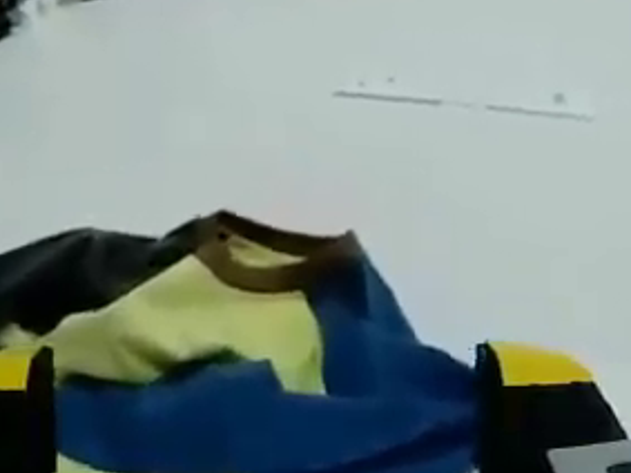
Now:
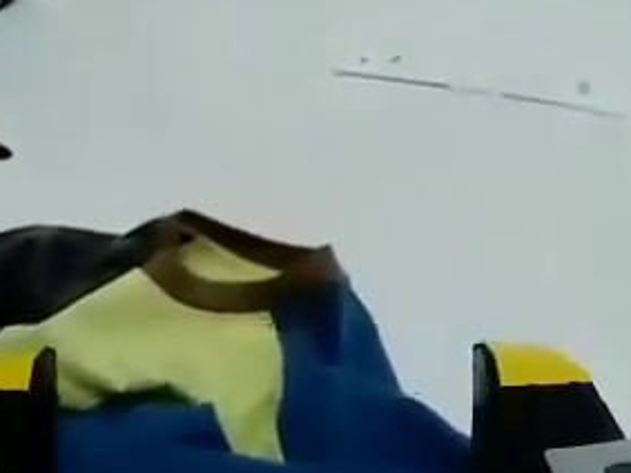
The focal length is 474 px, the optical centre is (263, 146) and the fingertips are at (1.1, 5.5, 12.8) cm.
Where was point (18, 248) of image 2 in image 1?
[71, 248]
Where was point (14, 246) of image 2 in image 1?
[67, 246]
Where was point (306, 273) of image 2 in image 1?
[331, 254]
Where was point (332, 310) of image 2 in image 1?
[358, 281]
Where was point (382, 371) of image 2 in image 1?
[403, 327]
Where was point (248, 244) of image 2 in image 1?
[276, 238]
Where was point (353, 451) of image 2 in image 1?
[387, 387]
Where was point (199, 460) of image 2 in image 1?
[265, 402]
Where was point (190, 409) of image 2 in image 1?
[251, 365]
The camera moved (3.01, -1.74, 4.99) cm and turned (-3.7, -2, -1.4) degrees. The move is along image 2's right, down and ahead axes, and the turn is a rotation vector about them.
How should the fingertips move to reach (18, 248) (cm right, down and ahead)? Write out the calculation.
Match in image 1: (71, 248)
Lens distortion: too large to triangulate
Estimated depth ≈ 26.4 cm
Right of the camera ≈ -15.3 cm
Down from the camera ≈ 6.4 cm
From the fingertips = (right, down, depth) - fingertips = (-15.3, 6.4, 26.4) - (1.1, 5.5, 12.8) = (-16.4, 0.9, 13.6) cm
If I closed now, would that point be between the fingertips? no
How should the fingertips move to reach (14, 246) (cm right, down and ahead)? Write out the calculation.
Match in image 1: (67, 246)
Lens distortion: too large to triangulate
Estimated depth ≈ 26.4 cm
Right of the camera ≈ -15.7 cm
Down from the camera ≈ 6.3 cm
From the fingertips = (right, down, depth) - fingertips = (-15.7, 6.3, 26.4) - (1.1, 5.5, 12.8) = (-16.8, 0.8, 13.6) cm
If I closed now, would that point be between the fingertips? no
